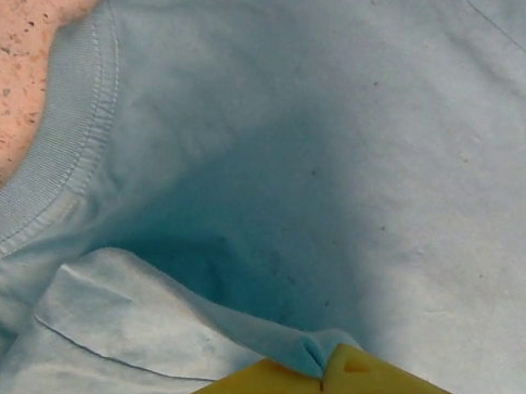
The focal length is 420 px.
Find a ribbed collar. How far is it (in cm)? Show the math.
Pixel: (62, 149)
Endpoints: (3, 256), (113, 21)
Size in pixels = √((113 - 3)² + (256 - 21)²) = 259 px
True size ≈ 11.8 cm
Distance = focal length × true size / size in pixels = 420 × 11.8 / 259 = 19.1 cm
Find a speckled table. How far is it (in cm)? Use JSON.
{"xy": [13, 18], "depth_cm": 17.6}
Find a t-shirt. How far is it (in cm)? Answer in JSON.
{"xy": [403, 170], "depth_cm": 23.1}
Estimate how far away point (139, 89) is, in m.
0.19
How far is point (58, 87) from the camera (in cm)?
18.5
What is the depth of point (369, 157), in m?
0.23
